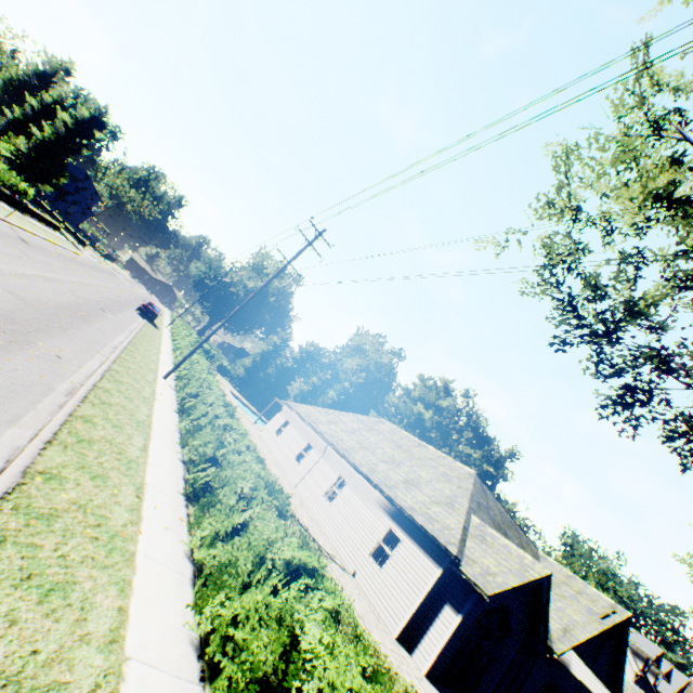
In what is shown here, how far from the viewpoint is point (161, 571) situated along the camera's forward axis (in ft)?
17.7

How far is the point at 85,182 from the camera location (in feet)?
238

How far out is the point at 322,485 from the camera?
20.0 meters

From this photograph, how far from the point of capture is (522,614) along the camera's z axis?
1336cm

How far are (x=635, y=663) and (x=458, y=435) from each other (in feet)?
133

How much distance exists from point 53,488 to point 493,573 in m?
13.3

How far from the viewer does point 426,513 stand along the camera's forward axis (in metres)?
15.0

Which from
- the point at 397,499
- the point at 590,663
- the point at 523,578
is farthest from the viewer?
the point at 590,663

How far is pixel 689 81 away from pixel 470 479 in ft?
62.8

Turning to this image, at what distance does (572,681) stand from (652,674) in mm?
35505

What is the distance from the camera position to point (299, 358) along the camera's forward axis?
2186 inches

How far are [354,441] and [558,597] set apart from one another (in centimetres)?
1463

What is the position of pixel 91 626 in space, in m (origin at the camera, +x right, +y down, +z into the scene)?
(-2.78, 3.05, 3.77)

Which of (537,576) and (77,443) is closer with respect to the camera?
(77,443)

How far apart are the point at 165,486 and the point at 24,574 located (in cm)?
430

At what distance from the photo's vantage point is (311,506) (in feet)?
63.4

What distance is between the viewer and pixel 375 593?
533 inches

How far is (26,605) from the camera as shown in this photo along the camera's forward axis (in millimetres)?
3426

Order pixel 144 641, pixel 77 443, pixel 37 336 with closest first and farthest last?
pixel 144 641, pixel 77 443, pixel 37 336

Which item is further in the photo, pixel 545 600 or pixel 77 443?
pixel 545 600

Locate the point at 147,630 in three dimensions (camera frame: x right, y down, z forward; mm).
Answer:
(-2464, 3525, 4297)

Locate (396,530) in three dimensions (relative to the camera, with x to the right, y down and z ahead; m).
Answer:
(2.17, 7.92, 14.96)
